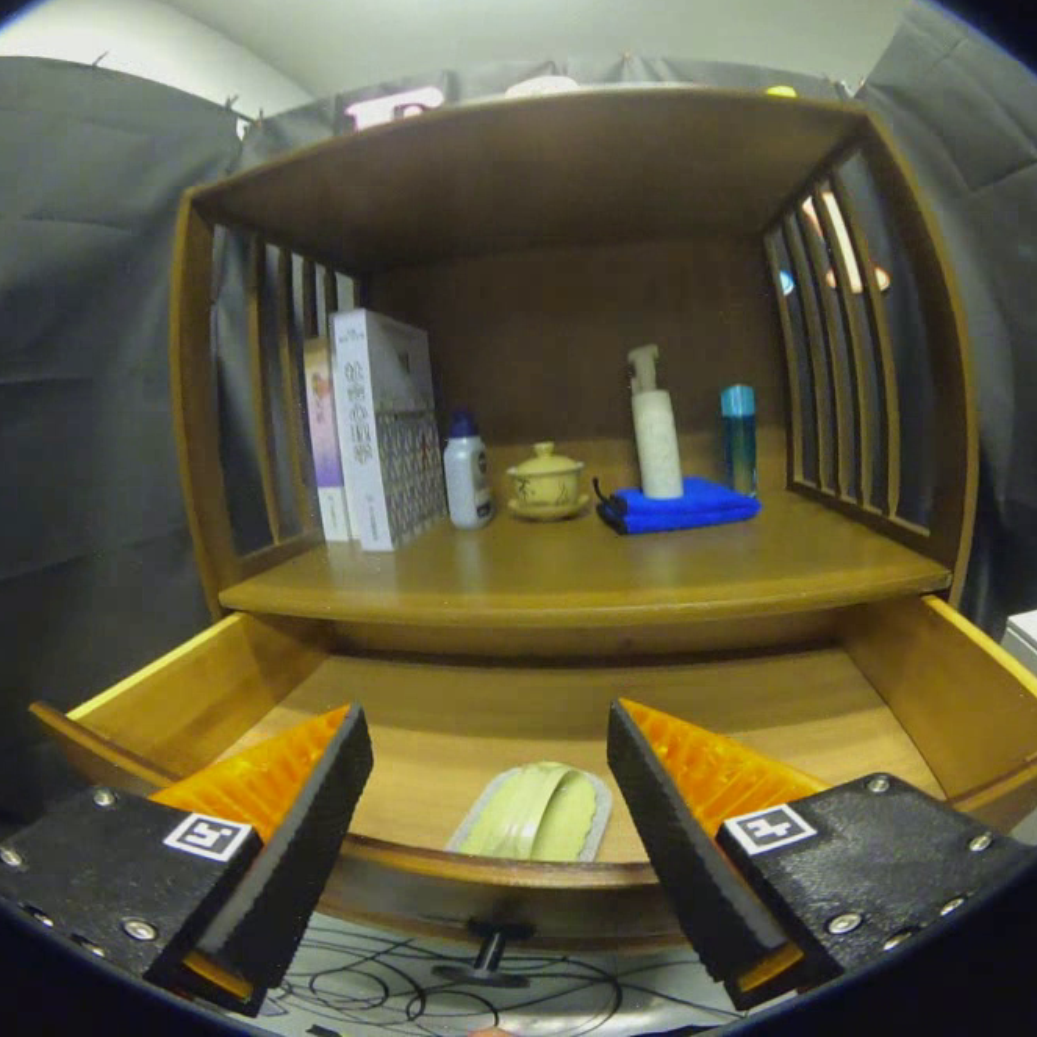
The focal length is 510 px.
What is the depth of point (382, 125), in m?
0.272
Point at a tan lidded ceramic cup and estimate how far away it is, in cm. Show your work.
Location: (546, 482)
Edge pixels: (505, 480), (588, 480)
Apparent span = 588 - 505 = 83 px
True span ~ 8.4 cm
Distance from the camera = focal length * true span / apparent span = 510 * 8.4 / 83 = 51.6 cm
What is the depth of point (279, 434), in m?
0.466
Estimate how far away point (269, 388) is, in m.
0.453
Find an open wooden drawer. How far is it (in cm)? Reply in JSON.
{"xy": [470, 726], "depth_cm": 32.8}
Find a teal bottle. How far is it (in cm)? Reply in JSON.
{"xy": [737, 435], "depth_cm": 47.8}
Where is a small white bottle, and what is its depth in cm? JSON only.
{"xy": [465, 471], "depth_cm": 50.3}
